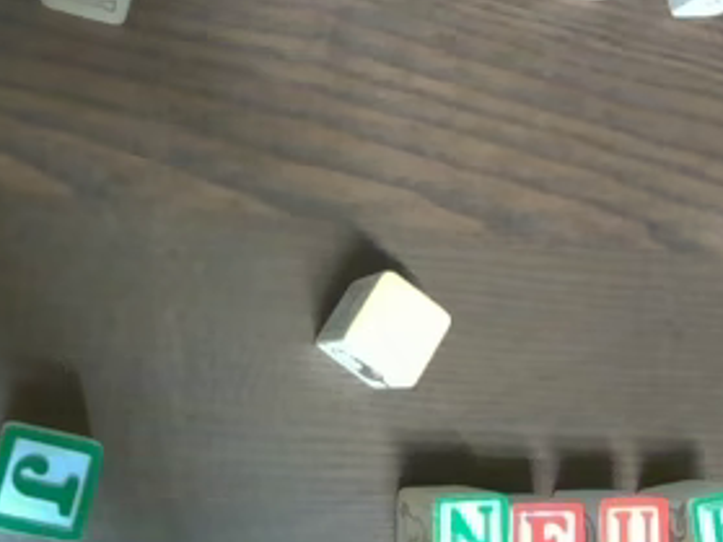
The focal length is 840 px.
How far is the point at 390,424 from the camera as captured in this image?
31.7 cm

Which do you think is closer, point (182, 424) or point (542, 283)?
point (182, 424)

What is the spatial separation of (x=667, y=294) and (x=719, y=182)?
0.202 ft

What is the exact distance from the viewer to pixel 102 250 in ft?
0.93

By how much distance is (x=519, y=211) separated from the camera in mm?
352

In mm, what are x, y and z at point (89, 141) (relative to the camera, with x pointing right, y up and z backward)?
(-95, 45, -288)

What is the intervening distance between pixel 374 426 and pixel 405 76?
0.14m

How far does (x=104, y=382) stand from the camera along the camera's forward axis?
10.97 inches

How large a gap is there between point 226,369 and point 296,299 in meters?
0.04

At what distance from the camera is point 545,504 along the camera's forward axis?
303mm

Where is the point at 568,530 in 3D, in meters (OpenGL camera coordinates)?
(0.074, -0.093, -0.305)

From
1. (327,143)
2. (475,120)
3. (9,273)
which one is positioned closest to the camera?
(9,273)

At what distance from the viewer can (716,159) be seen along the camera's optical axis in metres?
0.40

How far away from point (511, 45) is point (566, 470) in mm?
177

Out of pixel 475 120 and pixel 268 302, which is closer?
pixel 268 302

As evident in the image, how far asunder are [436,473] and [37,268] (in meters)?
0.16

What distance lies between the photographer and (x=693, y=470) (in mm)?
368

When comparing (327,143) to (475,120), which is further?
(475,120)

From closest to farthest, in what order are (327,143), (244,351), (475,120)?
(244,351) < (327,143) < (475,120)

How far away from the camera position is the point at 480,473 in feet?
1.08

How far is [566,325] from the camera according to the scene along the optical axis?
353 millimetres

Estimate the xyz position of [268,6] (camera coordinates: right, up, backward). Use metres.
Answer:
(-0.036, 0.100, -0.322)

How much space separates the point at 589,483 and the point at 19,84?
0.873 feet
